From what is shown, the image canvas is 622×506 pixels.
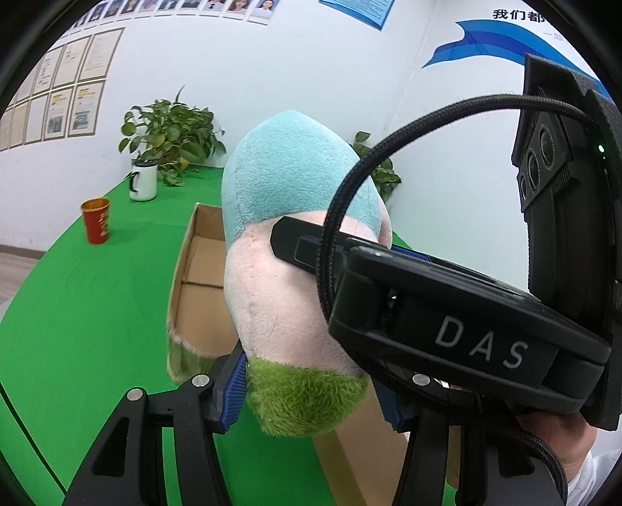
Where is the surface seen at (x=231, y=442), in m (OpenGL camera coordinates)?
(-0.083, -0.180, -0.190)

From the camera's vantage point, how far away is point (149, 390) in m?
0.199

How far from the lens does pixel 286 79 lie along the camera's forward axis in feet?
2.979

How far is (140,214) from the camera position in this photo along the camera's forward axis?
0.489 metres

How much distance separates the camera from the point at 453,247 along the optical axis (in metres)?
0.804

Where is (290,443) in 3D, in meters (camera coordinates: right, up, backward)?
(-0.021, -0.193, -0.212)

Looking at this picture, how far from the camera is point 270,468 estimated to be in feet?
0.586

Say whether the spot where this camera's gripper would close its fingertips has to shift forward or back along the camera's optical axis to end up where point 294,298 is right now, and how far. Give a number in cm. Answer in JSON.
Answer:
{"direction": "back", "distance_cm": 3.8}

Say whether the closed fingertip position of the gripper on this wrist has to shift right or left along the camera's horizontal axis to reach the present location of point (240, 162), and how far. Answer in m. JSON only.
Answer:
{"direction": "left", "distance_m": 0.035}

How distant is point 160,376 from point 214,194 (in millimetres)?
677

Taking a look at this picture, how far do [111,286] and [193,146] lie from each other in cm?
74.3

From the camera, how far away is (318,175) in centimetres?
10.3

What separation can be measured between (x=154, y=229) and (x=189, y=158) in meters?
0.519

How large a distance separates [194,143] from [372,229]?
0.991 meters

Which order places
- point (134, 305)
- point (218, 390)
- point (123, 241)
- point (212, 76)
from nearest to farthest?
point (218, 390)
point (134, 305)
point (123, 241)
point (212, 76)

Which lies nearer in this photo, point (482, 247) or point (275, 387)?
point (275, 387)

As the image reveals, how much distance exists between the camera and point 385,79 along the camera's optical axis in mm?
968

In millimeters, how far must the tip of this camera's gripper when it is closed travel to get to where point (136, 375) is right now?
239

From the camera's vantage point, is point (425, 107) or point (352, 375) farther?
point (425, 107)

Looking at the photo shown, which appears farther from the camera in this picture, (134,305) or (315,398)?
(134,305)

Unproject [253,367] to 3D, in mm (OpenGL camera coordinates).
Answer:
(-23, -40, -89)

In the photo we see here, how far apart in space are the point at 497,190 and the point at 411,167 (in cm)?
50.5

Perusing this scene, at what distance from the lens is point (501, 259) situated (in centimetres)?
61.5

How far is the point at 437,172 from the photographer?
884 millimetres

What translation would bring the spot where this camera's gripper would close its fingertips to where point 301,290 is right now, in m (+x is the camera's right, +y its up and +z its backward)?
(-0.003, 0.027, 0.037)

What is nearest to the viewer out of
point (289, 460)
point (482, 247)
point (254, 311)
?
point (254, 311)

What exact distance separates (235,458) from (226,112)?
1.288 meters
